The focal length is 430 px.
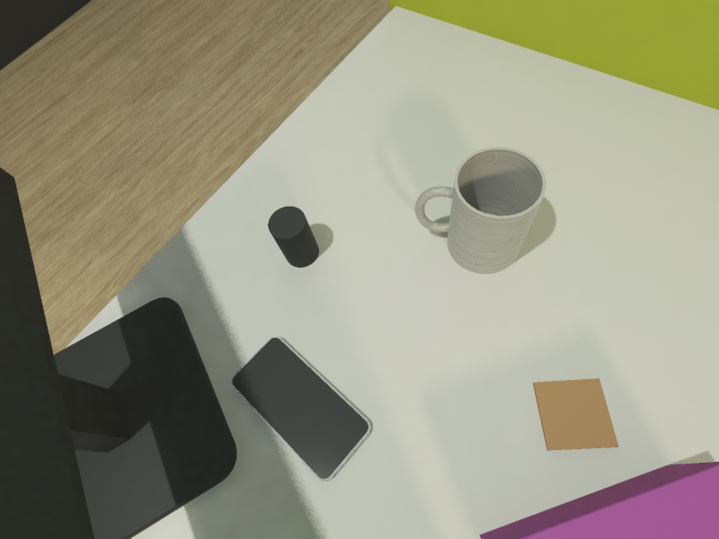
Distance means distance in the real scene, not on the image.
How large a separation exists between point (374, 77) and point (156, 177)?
136.4cm

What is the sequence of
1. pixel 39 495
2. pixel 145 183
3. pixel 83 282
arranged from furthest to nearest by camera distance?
pixel 145 183 > pixel 83 282 > pixel 39 495

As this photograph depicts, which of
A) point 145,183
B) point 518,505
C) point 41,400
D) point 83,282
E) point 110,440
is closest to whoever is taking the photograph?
point 41,400

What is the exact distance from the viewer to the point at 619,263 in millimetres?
459

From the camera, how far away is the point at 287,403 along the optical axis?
16.89 inches

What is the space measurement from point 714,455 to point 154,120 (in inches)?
81.52

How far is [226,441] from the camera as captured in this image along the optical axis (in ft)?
1.373

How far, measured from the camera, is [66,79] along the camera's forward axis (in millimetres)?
2061

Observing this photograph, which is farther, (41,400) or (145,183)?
(145,183)

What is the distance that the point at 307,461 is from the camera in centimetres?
40.3

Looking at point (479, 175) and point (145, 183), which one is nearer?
point (479, 175)

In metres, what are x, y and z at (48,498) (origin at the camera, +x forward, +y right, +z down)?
(0.286, -0.208, 0.153)

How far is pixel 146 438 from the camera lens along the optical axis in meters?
0.429

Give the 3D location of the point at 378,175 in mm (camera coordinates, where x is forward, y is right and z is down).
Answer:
(550, 25, -121)

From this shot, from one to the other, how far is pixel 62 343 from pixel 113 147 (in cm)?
85.5

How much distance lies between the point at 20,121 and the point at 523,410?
2453mm

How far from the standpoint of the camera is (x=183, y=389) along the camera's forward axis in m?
0.447

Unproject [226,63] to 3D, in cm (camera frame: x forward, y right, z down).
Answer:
(196.5, -60.8, -94.6)

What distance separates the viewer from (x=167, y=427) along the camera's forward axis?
0.432 meters

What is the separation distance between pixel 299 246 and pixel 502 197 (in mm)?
227

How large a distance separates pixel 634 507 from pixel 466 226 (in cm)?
25.0

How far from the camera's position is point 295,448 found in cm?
40.9

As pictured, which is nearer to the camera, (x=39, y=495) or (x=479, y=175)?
(x=39, y=495)
